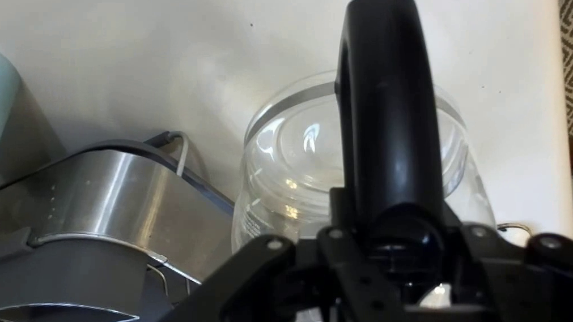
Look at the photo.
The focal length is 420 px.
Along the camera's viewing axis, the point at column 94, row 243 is two hundred fifty-two millimetres out.
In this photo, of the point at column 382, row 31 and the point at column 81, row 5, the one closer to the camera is the point at column 382, row 31.
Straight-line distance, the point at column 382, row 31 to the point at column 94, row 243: two hundred five millimetres.
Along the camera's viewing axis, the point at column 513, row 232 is four hundred forty-three millimetres out.
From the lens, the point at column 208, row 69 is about two hundred ninety-six millimetres away.
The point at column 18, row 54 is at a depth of two hundred ninety-six millimetres.
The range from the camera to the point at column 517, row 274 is ninety-six millimetres.
